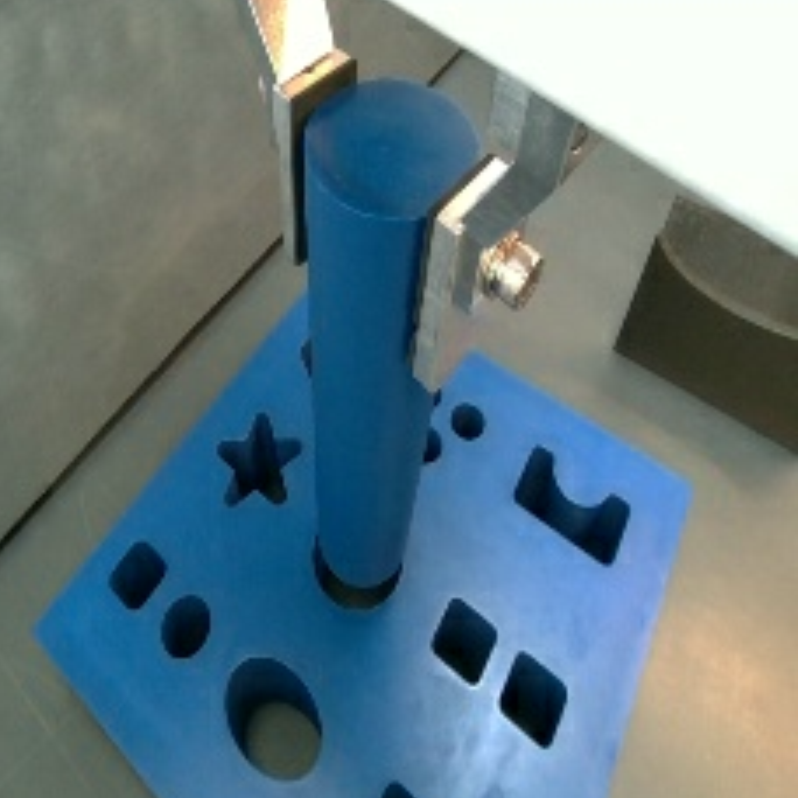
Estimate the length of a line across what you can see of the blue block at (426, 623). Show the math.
Physical size: about 24.2 cm
Endpoints: (114, 532), (635, 685)
Size in pixels = sqrt((635 - 114)^2 + (685 - 532)^2) = 543 px
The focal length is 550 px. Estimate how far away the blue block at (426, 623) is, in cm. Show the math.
Distance = focal length * physical size / size in pixels = 550 * 24.2 / 543 = 24.5 cm
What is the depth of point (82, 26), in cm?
36.1
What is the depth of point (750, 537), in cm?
30.8
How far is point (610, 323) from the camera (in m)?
0.393
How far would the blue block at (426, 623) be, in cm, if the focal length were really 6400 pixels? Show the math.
Distance = focal length * physical size / size in pixels = 6400 * 24.2 / 543 = 285.2 cm
